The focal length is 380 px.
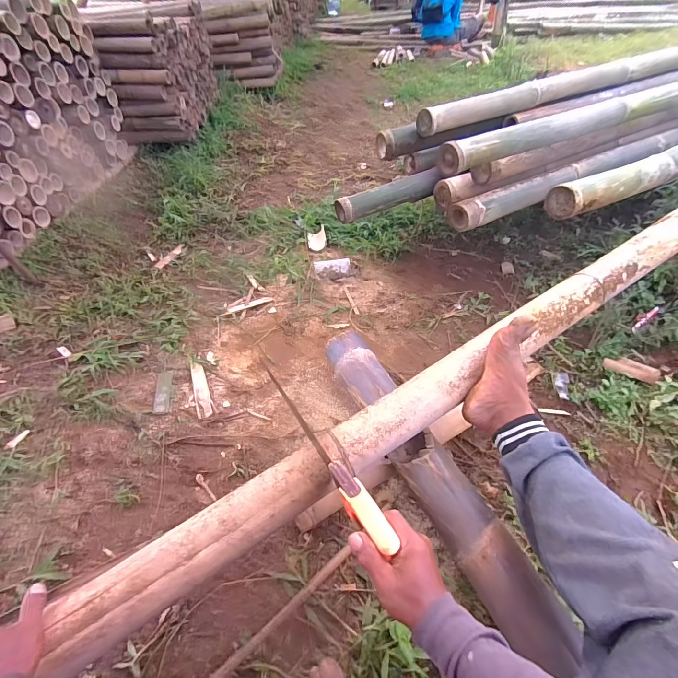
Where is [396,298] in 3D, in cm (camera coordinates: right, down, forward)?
(19.8, -14.0, 130.5)

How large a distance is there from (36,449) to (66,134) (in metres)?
1.62

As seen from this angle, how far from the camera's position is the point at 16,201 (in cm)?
148.0

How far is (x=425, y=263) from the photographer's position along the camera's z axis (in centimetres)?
149.7

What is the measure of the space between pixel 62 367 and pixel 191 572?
0.83 metres

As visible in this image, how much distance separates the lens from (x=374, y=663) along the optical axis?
0.59 m

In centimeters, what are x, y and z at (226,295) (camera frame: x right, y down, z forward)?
(-39.4, -15.4, 133.6)

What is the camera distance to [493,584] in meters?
0.57

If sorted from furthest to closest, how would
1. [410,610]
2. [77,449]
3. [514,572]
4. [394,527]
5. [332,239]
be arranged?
[332,239] → [77,449] → [514,572] → [394,527] → [410,610]

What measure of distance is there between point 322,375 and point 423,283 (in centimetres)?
57.0

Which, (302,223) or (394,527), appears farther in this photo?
(302,223)

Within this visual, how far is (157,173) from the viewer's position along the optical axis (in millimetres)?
2160

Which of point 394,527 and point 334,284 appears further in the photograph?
point 334,284

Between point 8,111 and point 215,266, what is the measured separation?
3.260ft

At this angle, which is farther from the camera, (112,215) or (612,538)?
(112,215)

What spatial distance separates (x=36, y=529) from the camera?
2.468 ft

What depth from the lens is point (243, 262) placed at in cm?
147.9

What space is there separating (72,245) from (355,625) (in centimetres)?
169.2

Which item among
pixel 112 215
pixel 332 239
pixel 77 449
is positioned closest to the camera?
pixel 77 449

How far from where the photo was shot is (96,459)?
865 millimetres

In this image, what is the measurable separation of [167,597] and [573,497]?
570mm

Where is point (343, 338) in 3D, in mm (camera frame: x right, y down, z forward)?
(11, -2, 903)

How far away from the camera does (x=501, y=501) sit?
30.48 inches
